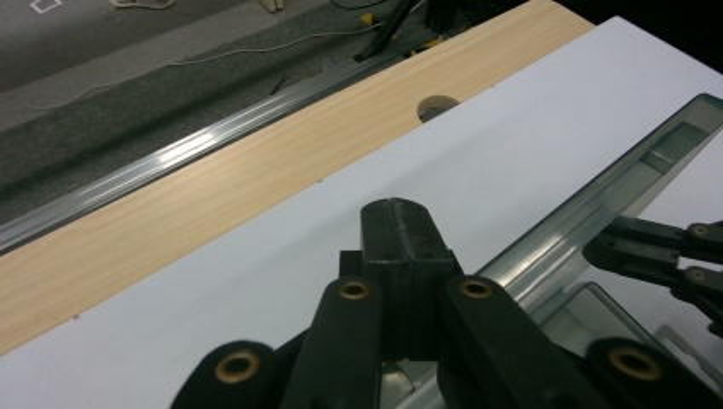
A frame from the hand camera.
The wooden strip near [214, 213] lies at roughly 13 in from the camera.
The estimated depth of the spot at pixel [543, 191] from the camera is 12 in.
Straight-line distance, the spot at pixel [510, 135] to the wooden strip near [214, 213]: 11 in.
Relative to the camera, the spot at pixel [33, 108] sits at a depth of 50 in.
